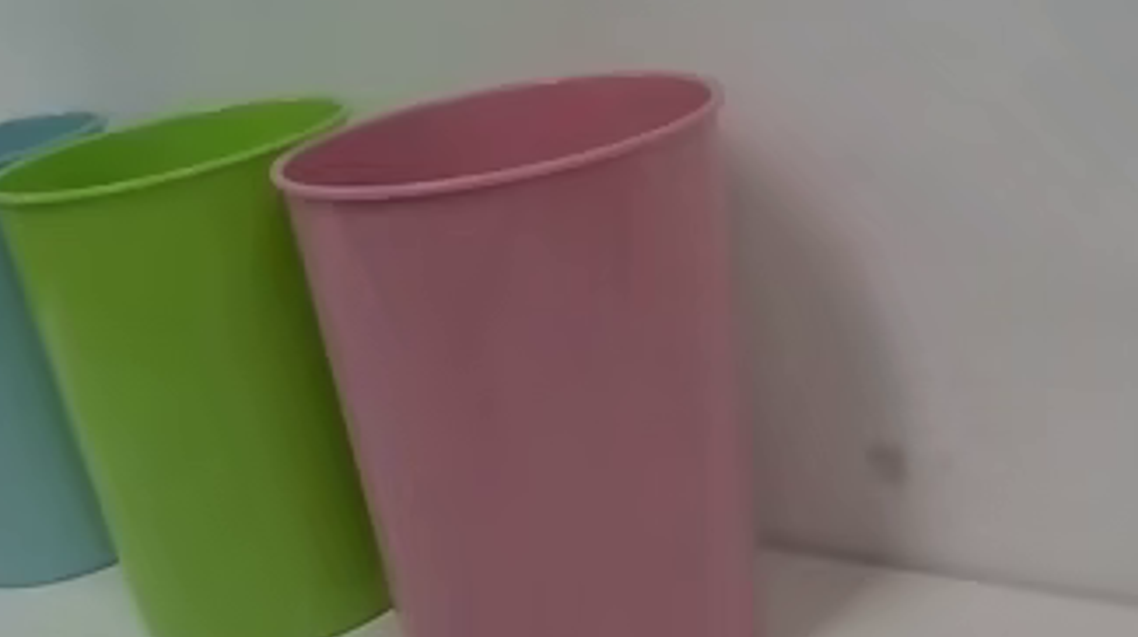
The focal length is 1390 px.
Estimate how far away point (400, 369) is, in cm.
47.4
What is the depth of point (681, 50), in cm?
55.9
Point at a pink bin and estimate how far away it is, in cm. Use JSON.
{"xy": [533, 355], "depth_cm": 45.6}
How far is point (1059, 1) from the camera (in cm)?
47.1
